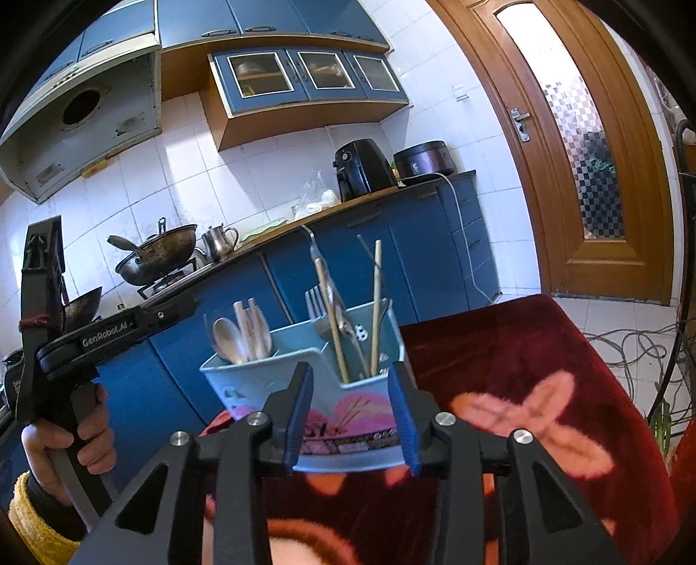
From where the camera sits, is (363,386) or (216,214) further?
(216,214)

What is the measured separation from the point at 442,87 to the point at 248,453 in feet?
5.597

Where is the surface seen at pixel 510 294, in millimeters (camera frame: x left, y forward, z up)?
(-1007, 1444, 46)

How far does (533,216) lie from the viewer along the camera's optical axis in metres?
1.106

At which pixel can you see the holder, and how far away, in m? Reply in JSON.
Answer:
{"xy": [331, 391], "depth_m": 0.191}

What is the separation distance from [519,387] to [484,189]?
1396mm

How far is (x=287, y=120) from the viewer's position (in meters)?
1.027

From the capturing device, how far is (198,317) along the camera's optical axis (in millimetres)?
606

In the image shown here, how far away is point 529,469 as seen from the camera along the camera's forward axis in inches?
2.00

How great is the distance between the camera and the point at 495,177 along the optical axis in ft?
3.872

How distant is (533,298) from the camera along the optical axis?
36.3cm

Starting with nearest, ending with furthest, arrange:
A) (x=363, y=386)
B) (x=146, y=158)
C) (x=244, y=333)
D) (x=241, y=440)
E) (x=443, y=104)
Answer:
(x=241, y=440) < (x=363, y=386) < (x=244, y=333) < (x=146, y=158) < (x=443, y=104)

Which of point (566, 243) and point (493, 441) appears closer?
point (493, 441)

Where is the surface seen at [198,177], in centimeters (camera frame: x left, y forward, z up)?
(68.8, 98.0, 57.0)

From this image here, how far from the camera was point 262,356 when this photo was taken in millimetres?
258

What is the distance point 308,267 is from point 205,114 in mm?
1027

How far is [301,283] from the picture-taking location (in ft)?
2.514

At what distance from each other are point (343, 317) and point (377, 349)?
0.133ft
